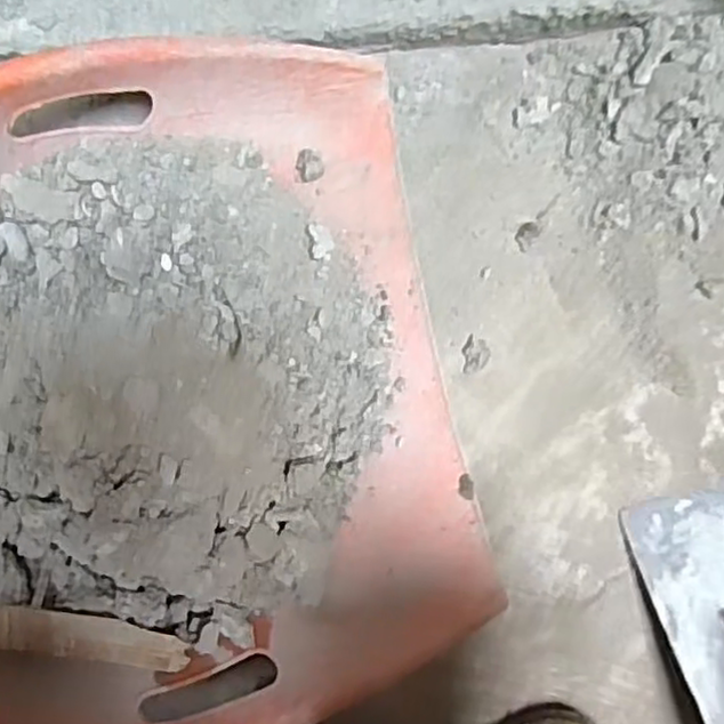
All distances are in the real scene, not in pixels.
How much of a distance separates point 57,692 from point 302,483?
0.685 feet

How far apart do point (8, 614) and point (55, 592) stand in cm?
3.2

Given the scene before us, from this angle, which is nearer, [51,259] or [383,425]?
[51,259]

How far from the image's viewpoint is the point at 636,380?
1.986ft

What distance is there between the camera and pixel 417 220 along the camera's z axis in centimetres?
56.9

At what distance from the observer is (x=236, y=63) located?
1.543ft

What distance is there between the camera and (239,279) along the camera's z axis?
0.496 metres

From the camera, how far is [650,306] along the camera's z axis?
0.599 metres

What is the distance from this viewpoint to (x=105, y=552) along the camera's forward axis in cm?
43.3

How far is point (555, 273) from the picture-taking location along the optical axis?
590 mm

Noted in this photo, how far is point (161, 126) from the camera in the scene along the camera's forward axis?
1.585 feet

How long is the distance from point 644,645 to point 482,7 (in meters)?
0.454

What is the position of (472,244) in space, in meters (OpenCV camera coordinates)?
(0.065, -0.078, 0.578)

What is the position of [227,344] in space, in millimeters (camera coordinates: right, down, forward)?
(-93, -10, 494)

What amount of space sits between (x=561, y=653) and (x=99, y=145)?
0.488 meters

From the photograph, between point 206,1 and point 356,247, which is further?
point 356,247

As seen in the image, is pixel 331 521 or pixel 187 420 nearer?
pixel 187 420

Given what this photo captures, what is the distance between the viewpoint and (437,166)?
0.570 metres

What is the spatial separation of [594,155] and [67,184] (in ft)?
1.171

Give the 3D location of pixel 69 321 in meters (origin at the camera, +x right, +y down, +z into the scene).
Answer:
(-0.190, -0.026, 0.457)

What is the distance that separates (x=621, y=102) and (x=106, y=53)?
340 mm
